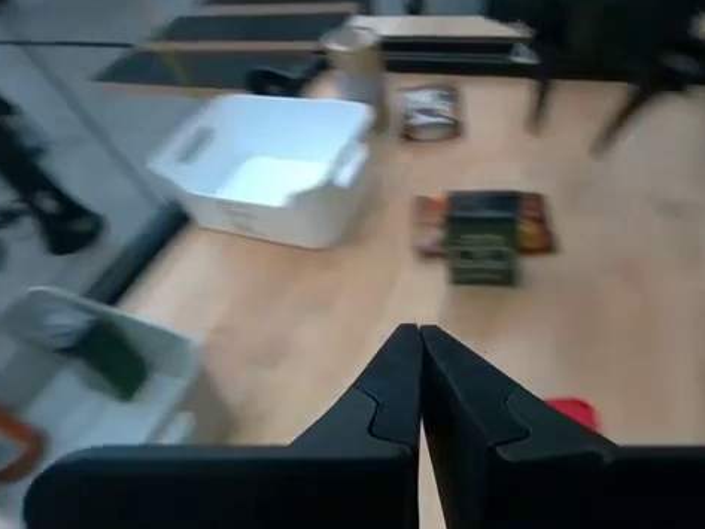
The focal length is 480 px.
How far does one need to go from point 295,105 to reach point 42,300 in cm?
29.8

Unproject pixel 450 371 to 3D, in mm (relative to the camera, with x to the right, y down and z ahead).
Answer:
(16, 18, 78)

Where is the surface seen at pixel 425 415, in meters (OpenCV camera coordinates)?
(0.014, 0.028, 0.089)

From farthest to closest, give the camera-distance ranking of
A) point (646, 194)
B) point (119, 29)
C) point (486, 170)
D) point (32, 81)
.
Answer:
point (119, 29) → point (32, 81) → point (486, 170) → point (646, 194)

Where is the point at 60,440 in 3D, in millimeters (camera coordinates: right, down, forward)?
(-229, 138, 382)

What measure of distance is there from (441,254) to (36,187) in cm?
193.3

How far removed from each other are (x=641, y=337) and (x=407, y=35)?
0.591 meters

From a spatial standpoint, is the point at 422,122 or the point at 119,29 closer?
the point at 422,122

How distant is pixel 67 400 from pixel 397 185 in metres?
0.364

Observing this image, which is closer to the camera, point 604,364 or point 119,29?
point 604,364

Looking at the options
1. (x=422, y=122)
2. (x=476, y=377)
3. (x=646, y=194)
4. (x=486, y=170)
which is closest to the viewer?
(x=476, y=377)

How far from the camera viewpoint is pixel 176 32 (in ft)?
11.053

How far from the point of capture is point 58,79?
3221 millimetres

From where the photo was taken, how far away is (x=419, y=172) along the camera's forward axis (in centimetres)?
52.5

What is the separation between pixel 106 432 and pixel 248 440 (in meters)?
0.118

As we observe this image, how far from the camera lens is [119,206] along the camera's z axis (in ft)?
6.906

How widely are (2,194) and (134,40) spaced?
1.622 meters

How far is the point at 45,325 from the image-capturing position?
35.2cm

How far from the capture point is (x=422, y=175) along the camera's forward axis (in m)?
0.521

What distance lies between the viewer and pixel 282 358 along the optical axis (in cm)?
39.8

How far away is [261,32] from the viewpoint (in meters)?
3.081

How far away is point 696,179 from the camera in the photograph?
440mm

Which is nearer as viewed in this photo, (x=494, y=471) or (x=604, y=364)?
(x=494, y=471)
